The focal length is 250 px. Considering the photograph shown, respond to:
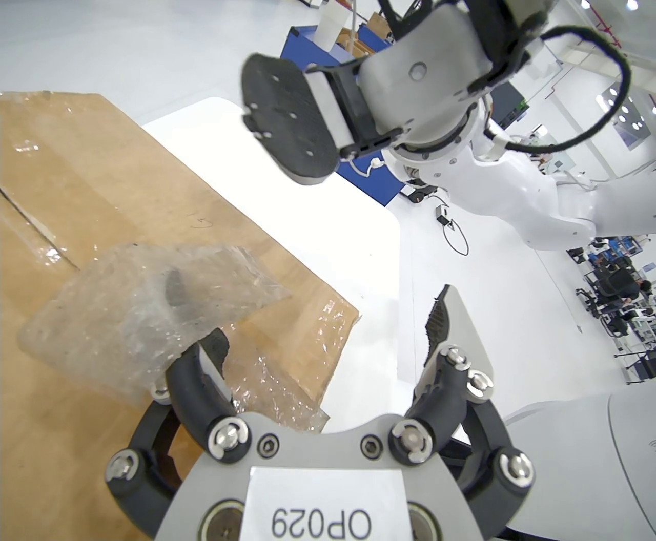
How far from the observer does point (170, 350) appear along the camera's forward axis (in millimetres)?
76

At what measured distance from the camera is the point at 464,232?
284.3 centimetres

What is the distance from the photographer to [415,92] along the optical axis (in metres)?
0.120

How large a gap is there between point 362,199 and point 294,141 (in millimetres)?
608

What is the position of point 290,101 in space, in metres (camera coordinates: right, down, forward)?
(-0.013, -0.079, 0.109)

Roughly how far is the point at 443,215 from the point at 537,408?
2.623m

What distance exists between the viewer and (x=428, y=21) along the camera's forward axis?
10.6 cm

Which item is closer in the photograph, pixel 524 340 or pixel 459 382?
pixel 459 382

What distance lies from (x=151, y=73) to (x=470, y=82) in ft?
7.579

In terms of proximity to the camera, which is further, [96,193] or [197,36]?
[197,36]

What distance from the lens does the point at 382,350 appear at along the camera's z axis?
1.400 feet

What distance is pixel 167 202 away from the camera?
0.578 feet

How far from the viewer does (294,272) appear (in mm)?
204

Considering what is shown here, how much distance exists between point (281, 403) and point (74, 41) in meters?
2.575

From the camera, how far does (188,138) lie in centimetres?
46.9

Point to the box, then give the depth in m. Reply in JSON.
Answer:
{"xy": [76, 168], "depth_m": 0.150}

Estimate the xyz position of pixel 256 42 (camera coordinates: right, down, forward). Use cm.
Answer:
(-75.6, -284.7, 282.4)
